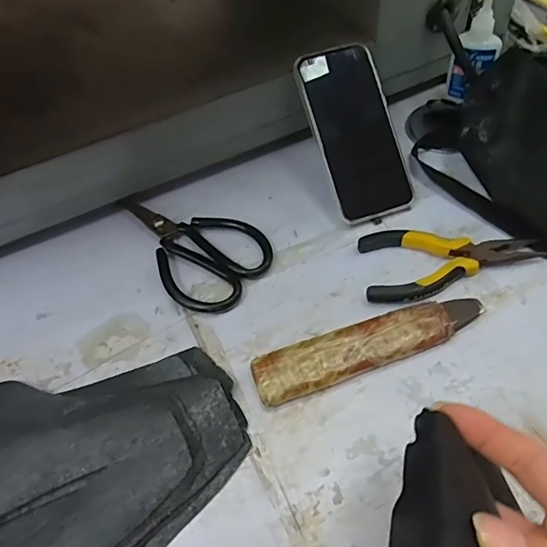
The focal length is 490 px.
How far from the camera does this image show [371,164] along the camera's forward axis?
0.469m

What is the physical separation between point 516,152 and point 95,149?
0.374 meters

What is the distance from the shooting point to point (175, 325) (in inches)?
16.70

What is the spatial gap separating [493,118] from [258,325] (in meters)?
0.285

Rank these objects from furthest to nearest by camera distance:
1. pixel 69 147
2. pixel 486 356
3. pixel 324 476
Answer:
pixel 69 147, pixel 486 356, pixel 324 476

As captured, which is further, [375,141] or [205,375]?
[375,141]

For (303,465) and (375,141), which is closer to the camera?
(303,465)

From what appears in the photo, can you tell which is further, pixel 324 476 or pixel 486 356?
pixel 486 356

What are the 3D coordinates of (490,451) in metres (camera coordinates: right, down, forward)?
(0.112, 0.091, 0.248)

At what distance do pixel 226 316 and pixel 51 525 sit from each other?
19.1 centimetres

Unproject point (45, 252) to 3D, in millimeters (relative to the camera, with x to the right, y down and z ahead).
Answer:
(-223, -21, 490)

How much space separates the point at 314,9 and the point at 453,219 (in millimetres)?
286

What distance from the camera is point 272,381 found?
0.369 m

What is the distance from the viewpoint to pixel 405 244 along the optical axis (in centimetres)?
44.0

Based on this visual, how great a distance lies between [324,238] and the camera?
0.462 metres

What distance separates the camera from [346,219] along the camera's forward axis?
0.462 metres

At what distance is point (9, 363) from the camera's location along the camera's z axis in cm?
41.8

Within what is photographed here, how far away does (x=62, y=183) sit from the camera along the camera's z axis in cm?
44.8

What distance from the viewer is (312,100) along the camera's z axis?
18.17 inches

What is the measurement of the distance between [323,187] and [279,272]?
4.27 inches

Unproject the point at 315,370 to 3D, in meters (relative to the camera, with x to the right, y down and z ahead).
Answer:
(0.032, 0.074, 0.370)

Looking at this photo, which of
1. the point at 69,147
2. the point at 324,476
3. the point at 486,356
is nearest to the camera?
the point at 324,476

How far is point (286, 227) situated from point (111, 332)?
0.186m
